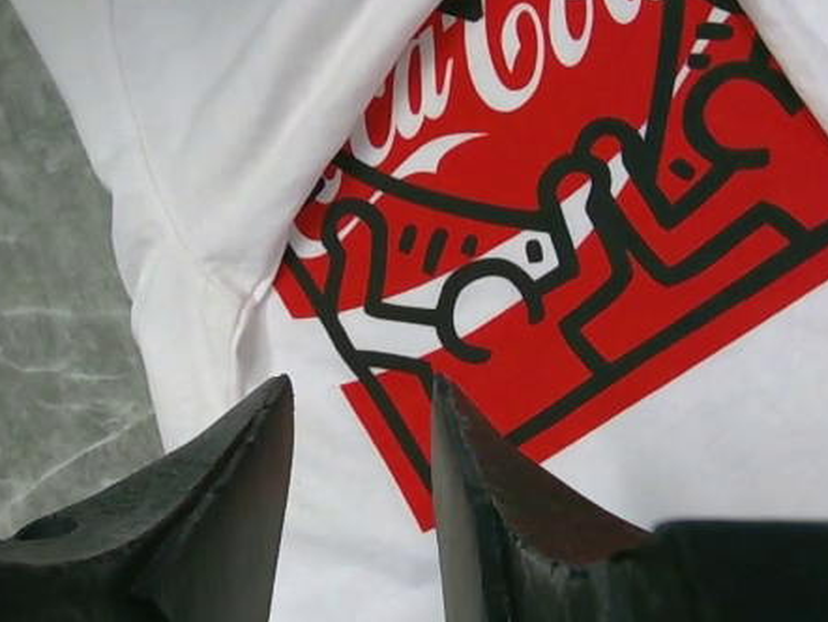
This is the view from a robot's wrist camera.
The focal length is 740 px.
Question: Give the along-axis distance from the fingertip plane to the white fabric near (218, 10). Give it in m. Round it.
Answer: 0.22 m.

Question: Along the approach axis, how far is the cloth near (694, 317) ahead of the jaws? Give it in m. Round it.
Answer: 0.09 m.

Question: gripper to the white fabric: go left or go right?
Answer: Left.

Question: Should you shift left or right to be lined up with the cloth?
Answer: Right.

